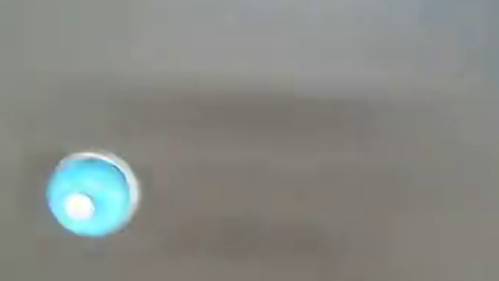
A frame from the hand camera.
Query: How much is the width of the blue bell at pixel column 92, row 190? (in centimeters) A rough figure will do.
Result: ~7 centimeters
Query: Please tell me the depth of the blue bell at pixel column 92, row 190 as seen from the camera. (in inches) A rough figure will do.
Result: ~16 inches
